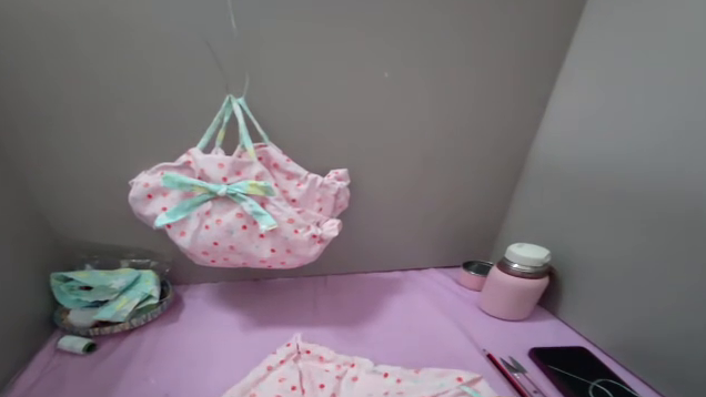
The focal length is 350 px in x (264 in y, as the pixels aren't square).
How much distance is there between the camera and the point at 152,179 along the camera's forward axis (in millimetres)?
431

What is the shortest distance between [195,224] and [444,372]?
38.2cm

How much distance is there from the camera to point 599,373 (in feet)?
1.40

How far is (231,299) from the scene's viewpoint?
0.56 m

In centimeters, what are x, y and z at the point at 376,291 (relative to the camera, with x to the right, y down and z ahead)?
(4.3, 22.3, 60.6)

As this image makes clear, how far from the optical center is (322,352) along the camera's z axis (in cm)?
40.3

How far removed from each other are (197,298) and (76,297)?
184mm

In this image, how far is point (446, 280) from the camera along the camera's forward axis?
25.81 inches

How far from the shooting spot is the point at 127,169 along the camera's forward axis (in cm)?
56.1

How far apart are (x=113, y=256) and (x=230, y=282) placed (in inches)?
8.42

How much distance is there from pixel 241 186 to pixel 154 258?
306mm

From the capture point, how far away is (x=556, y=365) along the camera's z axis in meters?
0.44

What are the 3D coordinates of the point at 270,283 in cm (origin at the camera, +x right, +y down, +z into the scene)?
(-15.7, 21.6, 62.3)

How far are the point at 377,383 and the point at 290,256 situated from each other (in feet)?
0.76

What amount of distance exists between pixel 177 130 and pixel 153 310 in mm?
403

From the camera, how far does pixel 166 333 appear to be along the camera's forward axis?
0.45 m

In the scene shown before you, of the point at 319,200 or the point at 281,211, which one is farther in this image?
the point at 319,200

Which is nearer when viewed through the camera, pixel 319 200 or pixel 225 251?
pixel 225 251

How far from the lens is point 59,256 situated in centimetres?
50.0

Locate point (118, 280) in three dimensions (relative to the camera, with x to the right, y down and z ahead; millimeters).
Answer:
(-355, 160, 462)
